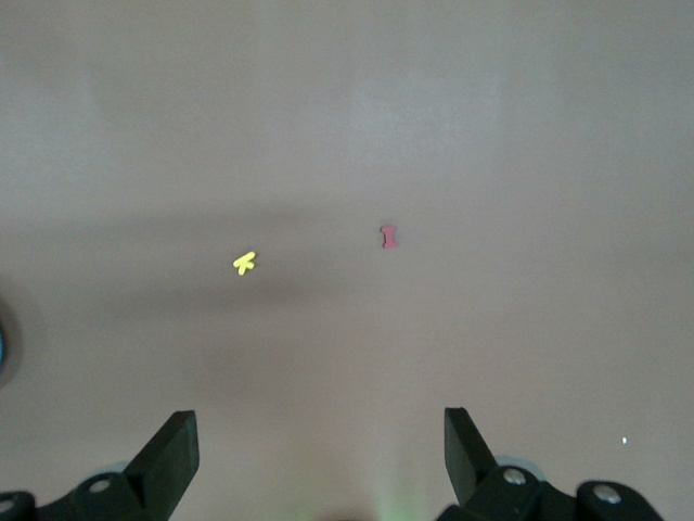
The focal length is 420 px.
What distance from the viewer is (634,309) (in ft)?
2.10

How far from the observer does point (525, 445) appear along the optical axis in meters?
0.69

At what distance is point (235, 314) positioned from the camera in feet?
2.03

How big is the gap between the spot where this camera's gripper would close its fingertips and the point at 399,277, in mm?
460

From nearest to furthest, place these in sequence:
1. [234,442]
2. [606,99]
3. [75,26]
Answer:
[75,26]
[606,99]
[234,442]

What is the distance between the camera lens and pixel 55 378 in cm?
63.3

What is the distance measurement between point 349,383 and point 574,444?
39.1cm

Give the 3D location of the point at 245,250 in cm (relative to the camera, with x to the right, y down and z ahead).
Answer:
(-14.8, -1.7, 59.8)

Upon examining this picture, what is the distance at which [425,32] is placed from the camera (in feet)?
1.77

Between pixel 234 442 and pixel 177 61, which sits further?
pixel 234 442

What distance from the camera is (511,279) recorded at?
2.038 ft

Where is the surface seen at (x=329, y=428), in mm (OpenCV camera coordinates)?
(-32, 264, 667)

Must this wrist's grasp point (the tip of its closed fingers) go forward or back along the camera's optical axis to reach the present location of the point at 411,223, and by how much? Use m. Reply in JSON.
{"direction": "forward", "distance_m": 0.433}

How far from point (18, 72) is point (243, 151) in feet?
0.98

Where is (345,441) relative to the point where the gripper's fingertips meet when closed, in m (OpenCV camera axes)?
(0.004, 0.228, 0.510)

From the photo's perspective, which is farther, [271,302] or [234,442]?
[234,442]

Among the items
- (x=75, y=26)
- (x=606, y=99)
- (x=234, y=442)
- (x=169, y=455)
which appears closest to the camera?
(x=169, y=455)

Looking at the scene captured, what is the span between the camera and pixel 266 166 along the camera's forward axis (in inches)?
22.54

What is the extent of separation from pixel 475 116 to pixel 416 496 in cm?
61.1

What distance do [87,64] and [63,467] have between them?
0.61m

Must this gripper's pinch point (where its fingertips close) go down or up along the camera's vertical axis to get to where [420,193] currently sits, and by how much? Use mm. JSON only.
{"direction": "up", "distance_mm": 156}

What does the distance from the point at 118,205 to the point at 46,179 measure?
100 millimetres

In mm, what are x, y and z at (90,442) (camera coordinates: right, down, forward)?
(-411, 286, 659)

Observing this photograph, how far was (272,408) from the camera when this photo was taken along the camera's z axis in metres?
0.66

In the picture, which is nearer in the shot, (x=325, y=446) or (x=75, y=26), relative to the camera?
(x=75, y=26)

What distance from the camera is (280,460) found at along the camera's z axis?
0.68 meters

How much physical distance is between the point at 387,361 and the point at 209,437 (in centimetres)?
30.9
